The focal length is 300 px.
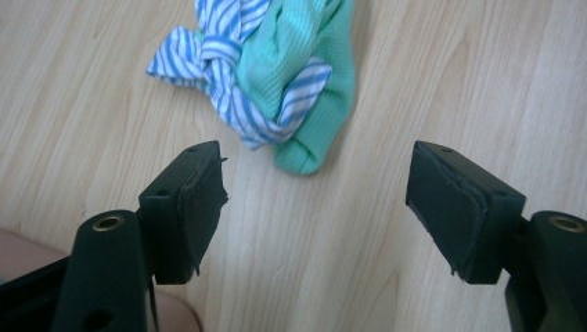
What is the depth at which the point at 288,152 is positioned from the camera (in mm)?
177

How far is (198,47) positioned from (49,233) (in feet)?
0.64

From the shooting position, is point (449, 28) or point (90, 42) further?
point (90, 42)

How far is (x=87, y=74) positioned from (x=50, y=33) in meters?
0.07

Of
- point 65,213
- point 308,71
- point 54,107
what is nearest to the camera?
point 308,71

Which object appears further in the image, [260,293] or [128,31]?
[128,31]

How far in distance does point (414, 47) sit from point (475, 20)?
3.8 cm

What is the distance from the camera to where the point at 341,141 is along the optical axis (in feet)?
0.62

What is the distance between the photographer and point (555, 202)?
15.3cm

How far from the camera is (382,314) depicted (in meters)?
0.17

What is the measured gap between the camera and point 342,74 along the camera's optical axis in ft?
0.60

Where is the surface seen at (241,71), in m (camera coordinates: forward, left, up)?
(0.179, 0.031, 0.057)

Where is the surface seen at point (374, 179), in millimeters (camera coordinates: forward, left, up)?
(178, -48, -8)

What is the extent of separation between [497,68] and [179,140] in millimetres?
211

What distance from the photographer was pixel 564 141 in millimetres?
156

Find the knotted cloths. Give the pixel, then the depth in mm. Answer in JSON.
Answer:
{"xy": [277, 76], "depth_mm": 153}

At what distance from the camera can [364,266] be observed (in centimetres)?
17.1

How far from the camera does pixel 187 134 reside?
0.22m
